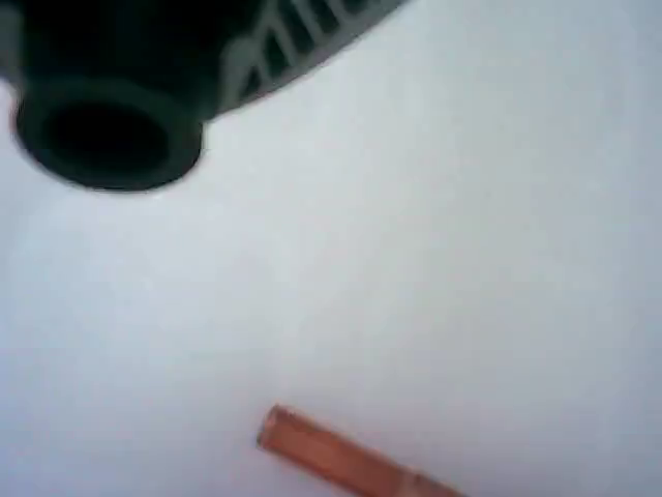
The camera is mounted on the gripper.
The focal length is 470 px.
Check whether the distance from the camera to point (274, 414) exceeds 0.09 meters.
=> Yes
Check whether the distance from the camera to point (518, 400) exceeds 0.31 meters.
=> No
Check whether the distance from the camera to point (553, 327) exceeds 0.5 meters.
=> No
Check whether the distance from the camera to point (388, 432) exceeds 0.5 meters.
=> No
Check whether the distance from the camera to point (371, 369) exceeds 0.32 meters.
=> No
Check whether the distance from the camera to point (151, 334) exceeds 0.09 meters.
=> Yes
